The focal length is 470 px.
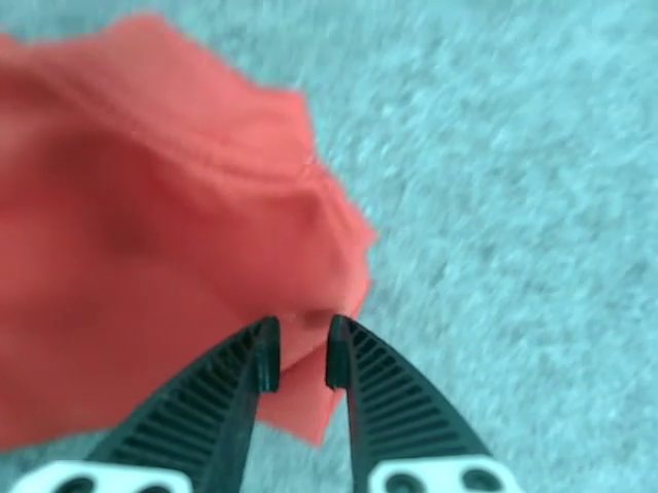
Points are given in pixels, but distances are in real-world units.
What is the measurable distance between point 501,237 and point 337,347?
2.90 inches

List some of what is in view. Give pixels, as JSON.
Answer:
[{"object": "red shirt", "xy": [134, 225]}]

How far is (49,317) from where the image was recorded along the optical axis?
0.150 m

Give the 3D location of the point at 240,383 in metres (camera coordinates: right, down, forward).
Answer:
(-0.018, 0.031, 0.100)

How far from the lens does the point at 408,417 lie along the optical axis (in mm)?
90

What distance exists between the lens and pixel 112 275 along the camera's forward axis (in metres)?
0.152

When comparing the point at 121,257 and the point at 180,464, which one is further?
the point at 121,257

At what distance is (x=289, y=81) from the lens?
169 millimetres

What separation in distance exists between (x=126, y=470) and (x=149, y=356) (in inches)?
3.17

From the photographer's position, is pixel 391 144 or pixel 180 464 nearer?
pixel 180 464

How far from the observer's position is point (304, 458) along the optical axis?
6.20 inches

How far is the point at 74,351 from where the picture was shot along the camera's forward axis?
0.150 meters

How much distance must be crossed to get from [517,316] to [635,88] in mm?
86

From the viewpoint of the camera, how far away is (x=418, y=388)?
3.84 inches

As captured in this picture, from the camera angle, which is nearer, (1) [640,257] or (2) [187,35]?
(1) [640,257]

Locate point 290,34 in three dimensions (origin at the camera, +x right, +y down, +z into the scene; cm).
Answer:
(-1.2, -7.6, 17.1)

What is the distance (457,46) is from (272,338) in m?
0.119

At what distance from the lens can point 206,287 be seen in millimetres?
150
